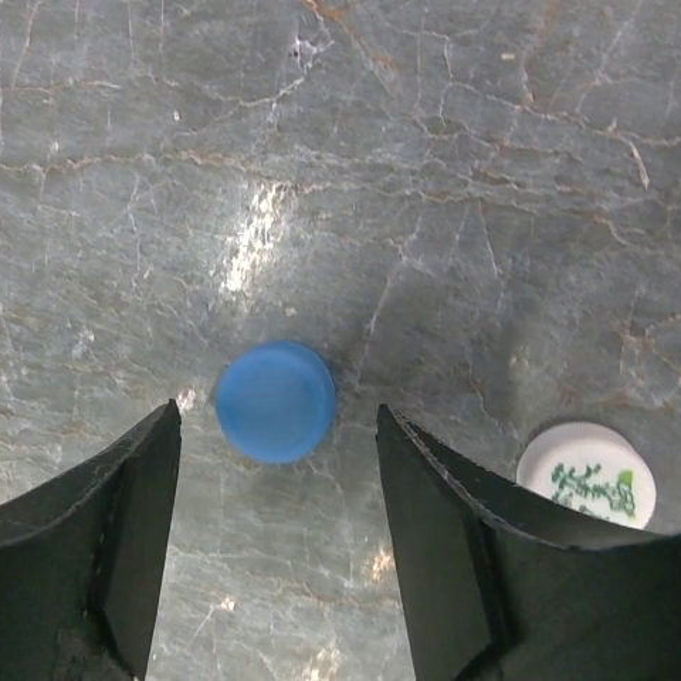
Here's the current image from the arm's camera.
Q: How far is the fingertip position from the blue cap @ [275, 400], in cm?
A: 0.5 cm
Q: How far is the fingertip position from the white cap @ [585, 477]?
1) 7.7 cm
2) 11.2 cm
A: 1
